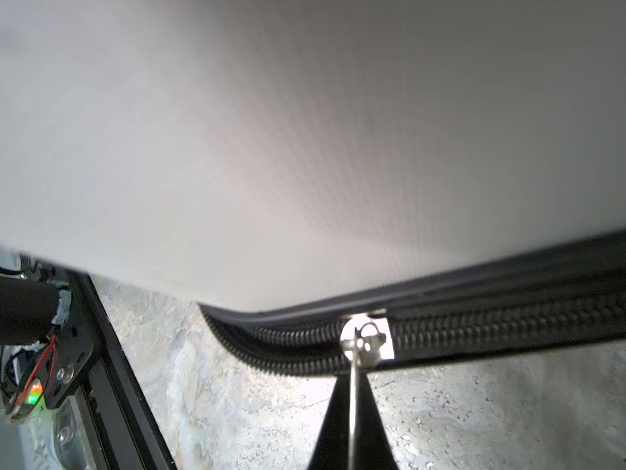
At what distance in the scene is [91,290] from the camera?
34.7 cm

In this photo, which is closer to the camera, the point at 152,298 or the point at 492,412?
the point at 492,412

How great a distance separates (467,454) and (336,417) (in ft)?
0.383

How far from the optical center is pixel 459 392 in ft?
0.478

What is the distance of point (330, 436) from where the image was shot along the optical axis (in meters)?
0.068

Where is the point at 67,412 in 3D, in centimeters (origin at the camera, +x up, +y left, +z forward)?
(-15.7, 23.0, 28.7)

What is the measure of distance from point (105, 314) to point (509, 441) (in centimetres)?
37.7

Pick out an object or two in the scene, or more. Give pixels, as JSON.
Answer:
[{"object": "black zipper", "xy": [536, 326]}]

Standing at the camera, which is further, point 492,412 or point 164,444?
point 164,444

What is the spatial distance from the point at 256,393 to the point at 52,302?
10.67 inches

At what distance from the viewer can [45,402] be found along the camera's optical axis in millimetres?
300

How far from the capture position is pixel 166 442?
9.06 inches

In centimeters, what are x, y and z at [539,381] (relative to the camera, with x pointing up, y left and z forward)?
(-7.3, -12.1, 13.0)

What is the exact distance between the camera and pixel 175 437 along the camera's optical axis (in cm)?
22.8

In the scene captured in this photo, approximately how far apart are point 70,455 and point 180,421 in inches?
4.68

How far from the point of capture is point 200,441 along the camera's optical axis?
8.51 inches

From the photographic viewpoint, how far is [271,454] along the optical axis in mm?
187

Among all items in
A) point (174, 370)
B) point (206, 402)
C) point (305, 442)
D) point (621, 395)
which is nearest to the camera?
point (621, 395)
